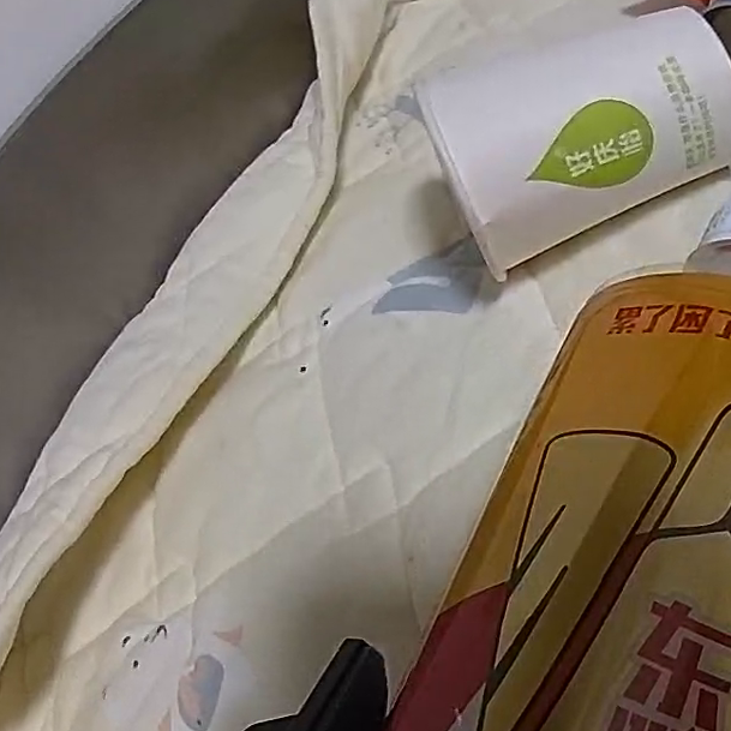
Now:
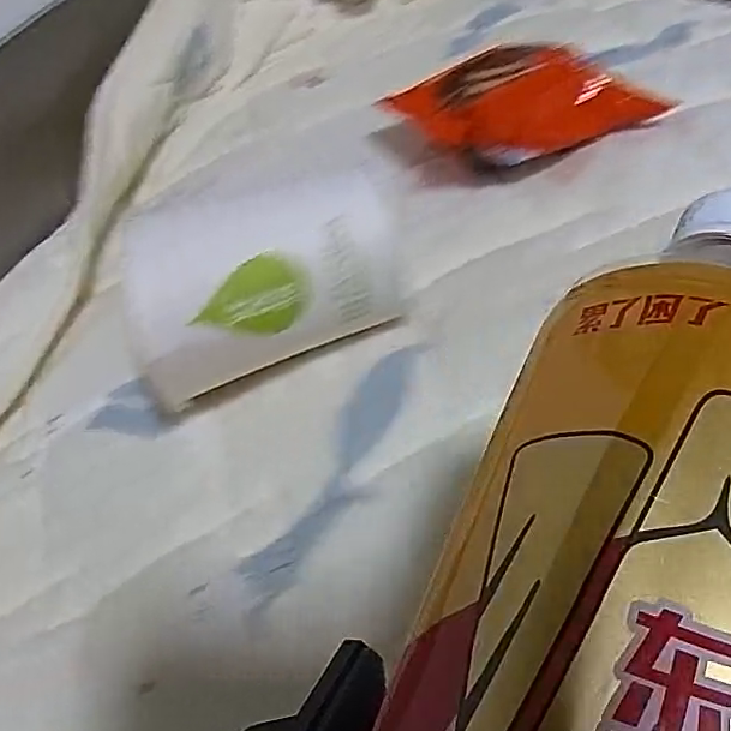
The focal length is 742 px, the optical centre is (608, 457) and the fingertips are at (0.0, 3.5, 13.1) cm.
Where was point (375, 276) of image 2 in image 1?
[718, 117]
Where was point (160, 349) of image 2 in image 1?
[486, 213]
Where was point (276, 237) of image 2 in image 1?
[606, 84]
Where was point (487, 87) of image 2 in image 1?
out of view
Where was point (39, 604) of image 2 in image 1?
[335, 507]
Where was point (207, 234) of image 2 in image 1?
[520, 90]
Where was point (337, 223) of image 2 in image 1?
[670, 65]
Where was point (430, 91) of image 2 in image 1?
out of view
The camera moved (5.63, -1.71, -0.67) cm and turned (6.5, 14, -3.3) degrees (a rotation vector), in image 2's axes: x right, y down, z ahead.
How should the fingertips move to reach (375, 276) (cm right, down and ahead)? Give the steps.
Match in image 1: (718, 117)
Lens distortion: too large to triangulate
Estimated depth ≈ 20.7 cm
Right of the camera ≈ -6.9 cm
Down from the camera ≈ -5.3 cm
Offset = (right, down, depth) - fingertips = (-6.9, -5.3, 20.7) - (0.0, 3.5, 13.1) = (-6.9, -8.8, 7.6) cm
Between the fingers? no
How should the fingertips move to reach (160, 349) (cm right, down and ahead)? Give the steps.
Match in image 1: (486, 213)
Lens distortion: too large to triangulate
Estimated depth ≈ 18.1 cm
Right of the camera ≈ -12.7 cm
Down from the camera ≈ -3.0 cm
Offset = (right, down, depth) - fingertips = (-12.7, -3.0, 18.1) - (0.0, 3.5, 13.1) = (-12.7, -6.5, 5.0) cm
Between the fingers? no
